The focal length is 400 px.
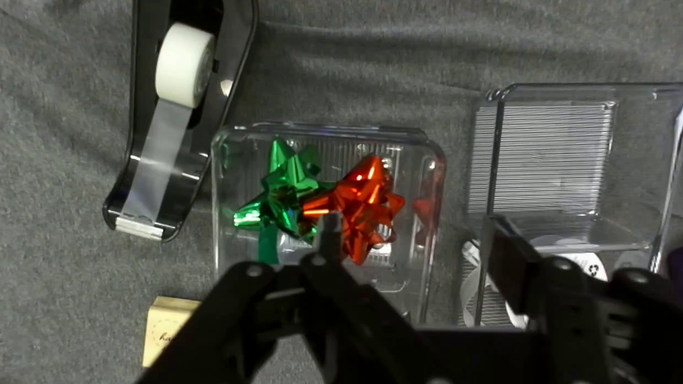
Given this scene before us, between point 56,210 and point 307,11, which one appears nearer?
point 307,11

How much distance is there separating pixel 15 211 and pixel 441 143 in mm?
311

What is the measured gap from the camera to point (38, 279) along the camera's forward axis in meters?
0.303

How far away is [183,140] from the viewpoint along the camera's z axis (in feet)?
0.786

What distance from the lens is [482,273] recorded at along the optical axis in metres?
0.305

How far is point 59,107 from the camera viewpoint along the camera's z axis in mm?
273

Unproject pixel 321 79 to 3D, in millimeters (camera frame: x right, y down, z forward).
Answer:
(-14, -78, 282)

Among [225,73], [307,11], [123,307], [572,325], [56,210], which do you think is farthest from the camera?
[123,307]

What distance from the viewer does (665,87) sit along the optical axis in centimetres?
26.8

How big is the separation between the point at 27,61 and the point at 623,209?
0.440m

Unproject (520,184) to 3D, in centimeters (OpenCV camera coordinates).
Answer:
(14.1, -0.6, 31.8)

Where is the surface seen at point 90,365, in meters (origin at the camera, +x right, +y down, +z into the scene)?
(-0.202, 0.140, 0.326)

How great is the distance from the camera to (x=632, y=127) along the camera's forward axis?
1.015 ft

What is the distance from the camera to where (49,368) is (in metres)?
0.323

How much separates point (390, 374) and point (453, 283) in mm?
280

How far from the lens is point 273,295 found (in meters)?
0.112

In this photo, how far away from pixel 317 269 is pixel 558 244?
0.241m

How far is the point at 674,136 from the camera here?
0.284 metres

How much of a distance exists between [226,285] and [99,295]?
0.856 ft

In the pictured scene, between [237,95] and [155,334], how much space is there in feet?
0.604

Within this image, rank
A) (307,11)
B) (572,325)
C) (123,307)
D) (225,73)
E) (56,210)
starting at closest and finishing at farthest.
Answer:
1. (572,325)
2. (225,73)
3. (307,11)
4. (56,210)
5. (123,307)

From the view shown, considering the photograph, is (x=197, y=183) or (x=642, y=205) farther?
(x=642, y=205)

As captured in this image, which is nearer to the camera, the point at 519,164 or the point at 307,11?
the point at 307,11
